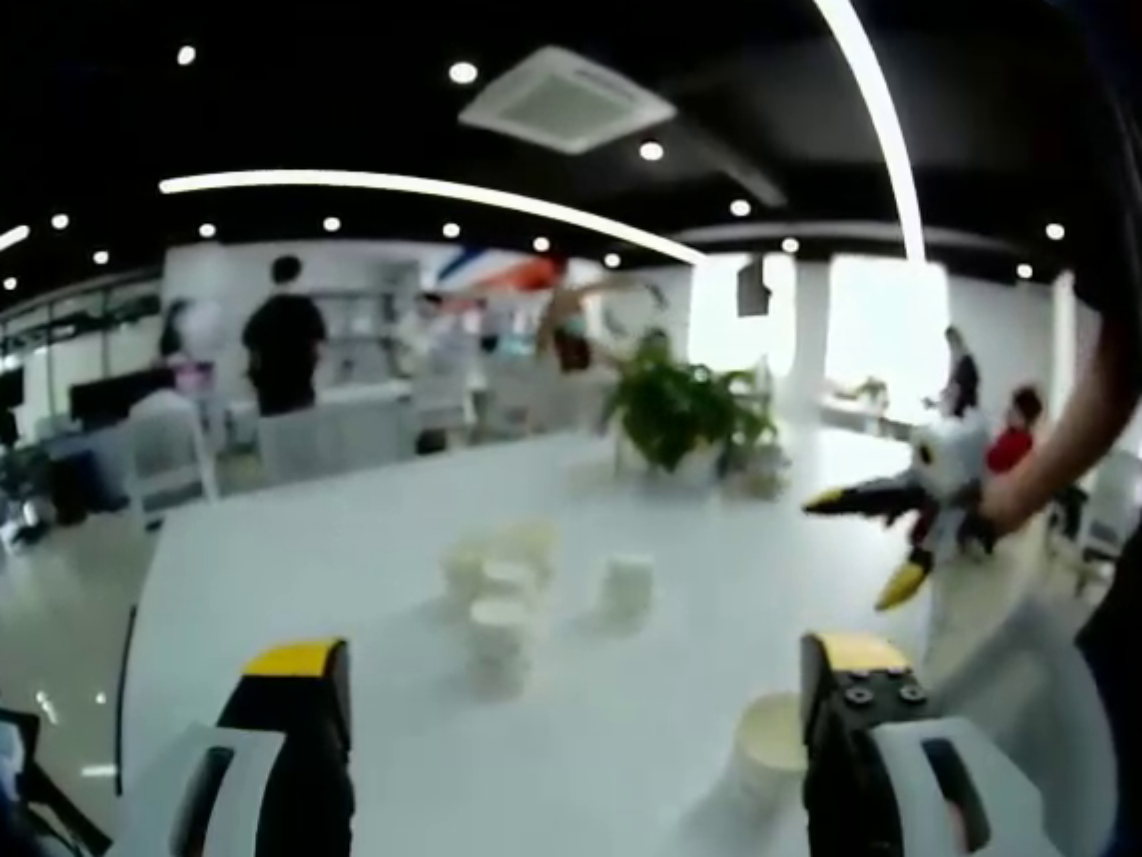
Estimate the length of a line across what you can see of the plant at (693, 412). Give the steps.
Real span ≈ 24.1 cm
Endpoints: (672, 471), (710, 368)
Apparent span = √((710 - 672)² + (471 - 368)²) = 110 px
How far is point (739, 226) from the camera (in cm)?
430.2
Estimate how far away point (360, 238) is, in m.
4.228
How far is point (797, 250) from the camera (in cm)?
475.4
